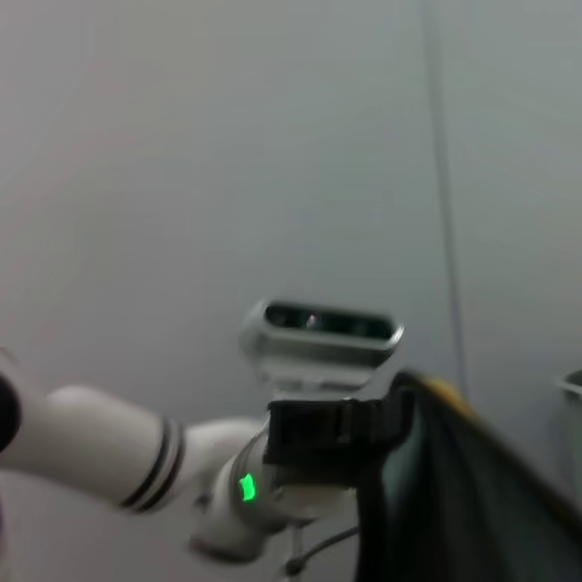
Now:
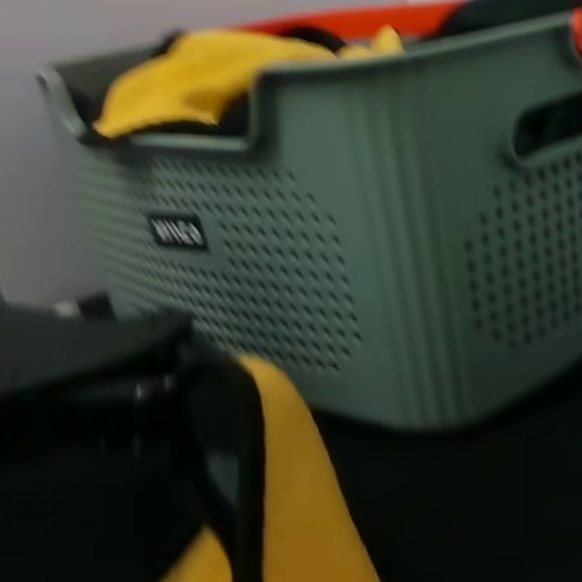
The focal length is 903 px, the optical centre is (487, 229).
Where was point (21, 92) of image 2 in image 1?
[523, 378]
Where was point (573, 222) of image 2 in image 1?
out of view
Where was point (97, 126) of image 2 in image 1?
out of view
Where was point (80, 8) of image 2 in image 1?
[570, 316]
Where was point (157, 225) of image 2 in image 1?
out of view
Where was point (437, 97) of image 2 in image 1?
out of view
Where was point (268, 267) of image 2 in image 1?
out of view
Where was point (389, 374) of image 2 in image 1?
out of view
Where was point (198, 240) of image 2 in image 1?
out of view
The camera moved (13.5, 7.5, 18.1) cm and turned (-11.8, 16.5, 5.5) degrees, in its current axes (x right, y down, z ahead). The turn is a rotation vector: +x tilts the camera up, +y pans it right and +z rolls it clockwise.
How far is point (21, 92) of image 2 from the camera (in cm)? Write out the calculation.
Same point in image 1: (523, 378)
Lens distortion: too large to triangulate
Depth ~ 68.6 cm
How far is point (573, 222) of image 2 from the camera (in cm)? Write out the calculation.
Same point in image 1: out of view, so can't triangulate
Depth ~ 47.9 cm
